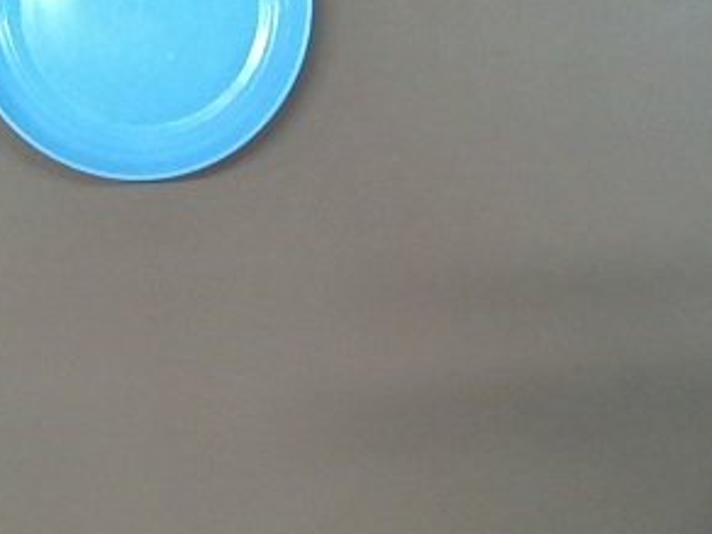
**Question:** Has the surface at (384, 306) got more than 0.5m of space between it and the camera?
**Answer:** yes

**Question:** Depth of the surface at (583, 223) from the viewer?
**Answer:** 0.603m

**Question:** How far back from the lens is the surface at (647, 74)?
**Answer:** 0.591m

